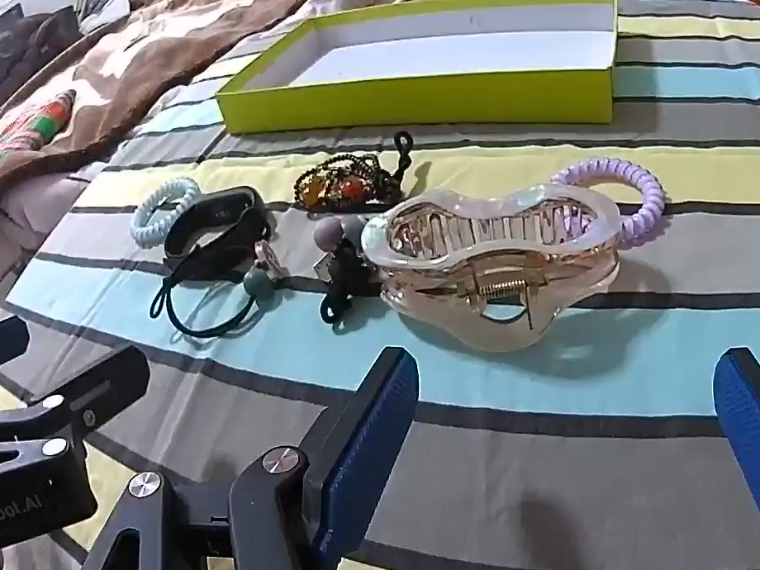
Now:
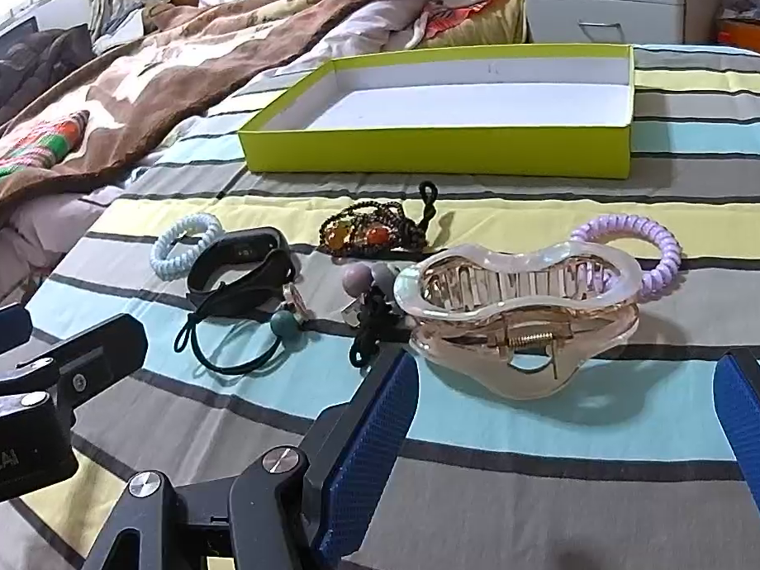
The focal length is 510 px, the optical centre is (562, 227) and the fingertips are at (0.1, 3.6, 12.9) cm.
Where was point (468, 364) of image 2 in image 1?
[440, 315]
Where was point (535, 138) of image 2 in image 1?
[513, 83]
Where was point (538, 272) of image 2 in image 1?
[512, 217]
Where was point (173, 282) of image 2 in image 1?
[152, 249]
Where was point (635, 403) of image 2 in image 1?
[616, 354]
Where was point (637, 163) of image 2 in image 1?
[620, 108]
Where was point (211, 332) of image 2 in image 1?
[186, 296]
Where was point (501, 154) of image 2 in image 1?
[480, 102]
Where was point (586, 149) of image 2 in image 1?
[567, 95]
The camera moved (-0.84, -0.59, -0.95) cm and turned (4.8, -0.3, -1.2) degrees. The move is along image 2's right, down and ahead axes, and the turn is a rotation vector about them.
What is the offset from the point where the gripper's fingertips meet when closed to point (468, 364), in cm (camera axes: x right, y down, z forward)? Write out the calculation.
Same point in image 1: (440, 315)
Lens distortion: small
Corrected for the turn = (440, 315) rotated by (-4.8, 0.3, 1.2) degrees = (438, 357)
Parallax in x = 438 - 468 = -30 px
Pixels from centre = 438 - 562 = -124 px
Depth = (focal length * move right - pixels from centre * move ahead) / parallax = (510 * (-0.84) - (-124) * (-0.95)) / (-30) = (-428.4 - 117.8) / (-30) = -546.2 / (-30) = 18.2 cm
Right of the camera ~ -3.5 cm
Down from the camera ~ 5.1 cm
Offset = (right, down, depth) - fingertips = (-3.5, 5.1, 18.2) - (0.1, 3.6, 12.9) = (-3.6, 1.5, 5.3) cm
Would the fingertips close on that exact spot? no
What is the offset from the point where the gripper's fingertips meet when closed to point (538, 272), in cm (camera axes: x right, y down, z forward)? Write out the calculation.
Same point in image 1: (512, 217)
Lens distortion: small
Corrected for the turn = (512, 217) rotated by (-4.8, 0.3, 1.2) degrees = (514, 259)
Parallax in x = 514 - 538 = -24 px
Pixels from centre = 514 - 562 = -48 px
Depth = (focal length * move right - pixels from centre * move ahead) / parallax = (510 * (-0.84) - (-48) * (-0.95)) / (-24) = (-428.4 - 45.6) / (-24) = -474 / (-24) = 19.8 cm
Right of the camera = (x - centre x) * depth / focal length = (538 - 562) * 19.8 / 510 = -0.9 cm
Down from the camera = (y - centre y) * depth / focal length = (272 - 227) * 19.8 / 510 = 1.7 cm
Offset = (right, down, depth) - fingertips = (-0.9, 1.7, 19.8) - (0.1, 3.6, 12.9) = (-1.0, -1.9, 6.9) cm
Would the fingertips close on that exact spot? no
